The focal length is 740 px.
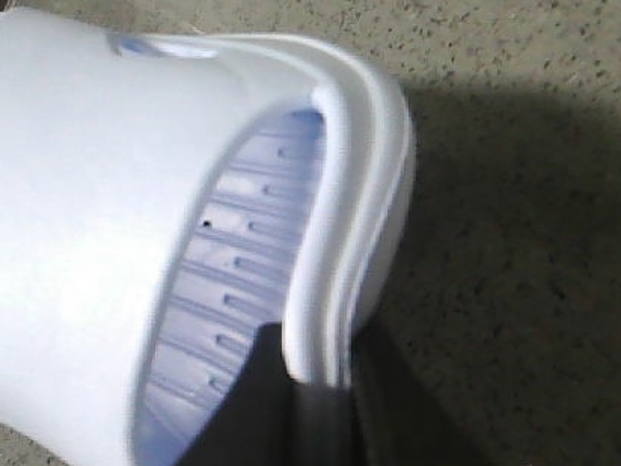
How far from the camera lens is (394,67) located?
252 mm

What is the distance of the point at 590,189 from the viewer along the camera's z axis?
18.2 cm

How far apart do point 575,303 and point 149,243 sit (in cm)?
10.3

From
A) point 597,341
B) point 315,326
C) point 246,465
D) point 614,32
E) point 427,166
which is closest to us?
point 246,465

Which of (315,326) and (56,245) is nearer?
(315,326)

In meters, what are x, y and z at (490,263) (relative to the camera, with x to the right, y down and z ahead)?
(0.048, 0.008, 0.197)

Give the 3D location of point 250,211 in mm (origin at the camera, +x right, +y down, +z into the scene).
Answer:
(-12, -4, 146)

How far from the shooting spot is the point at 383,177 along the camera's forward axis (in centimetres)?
10.9

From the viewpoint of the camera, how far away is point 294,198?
0.465 ft

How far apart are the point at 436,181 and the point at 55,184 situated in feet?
0.39

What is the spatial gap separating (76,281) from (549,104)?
0.13 metres

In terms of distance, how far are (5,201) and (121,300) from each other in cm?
3.4

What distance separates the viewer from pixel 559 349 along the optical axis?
17.5 centimetres

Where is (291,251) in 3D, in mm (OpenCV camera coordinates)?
(-4, 3, 143)

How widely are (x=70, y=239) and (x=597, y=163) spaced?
12.6 centimetres

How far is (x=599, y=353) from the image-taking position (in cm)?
16.8

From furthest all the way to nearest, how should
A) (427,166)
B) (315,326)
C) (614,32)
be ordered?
(427,166) > (614,32) > (315,326)

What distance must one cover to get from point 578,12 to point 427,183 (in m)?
0.06

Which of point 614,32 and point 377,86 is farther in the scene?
point 614,32

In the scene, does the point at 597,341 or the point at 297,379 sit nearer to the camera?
the point at 297,379

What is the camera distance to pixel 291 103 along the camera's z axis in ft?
0.42

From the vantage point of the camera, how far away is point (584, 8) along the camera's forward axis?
0.660ft

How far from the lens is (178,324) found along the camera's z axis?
14.9 cm
